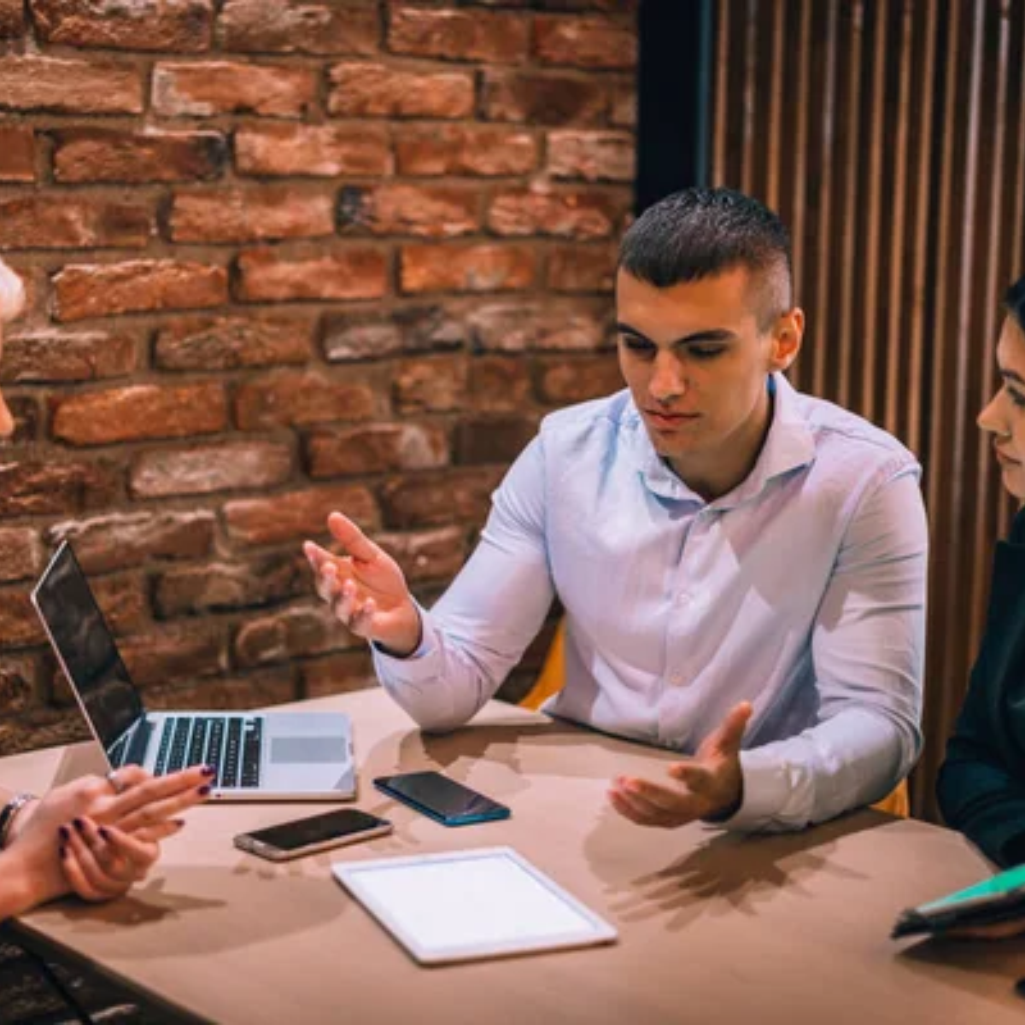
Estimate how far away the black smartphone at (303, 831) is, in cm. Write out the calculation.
Edge pixels: (244, 852), (381, 817)
Actual size across the view ≈ 15.1 cm
Size in pixels = √((381 − 244)² + (852 − 817)²) = 141 px
Focal length ≈ 1590 px
Depth = focal length × actual size ÷ size in pixels = 1590 × 15.1 ÷ 141 = 170.3 cm
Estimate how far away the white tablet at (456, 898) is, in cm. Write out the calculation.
Edge pixels: (331, 869), (617, 936)
Actual size across the view ≈ 28.0 cm
Size in pixels = √((617 − 331)² + (936 − 869)²) = 294 px
Depth = focal length × actual size ÷ size in pixels = 1590 × 28.0 ÷ 294 = 151.4 cm
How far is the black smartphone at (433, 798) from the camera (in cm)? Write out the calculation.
Edge pixels: (373, 782), (510, 816)
Actual size across the view ≈ 15.9 cm
Size in pixels = √((510 − 373)² + (816 − 782)²) = 141 px
Depth = focal length × actual size ÷ size in pixels = 1590 × 15.9 ÷ 141 = 179.3 cm
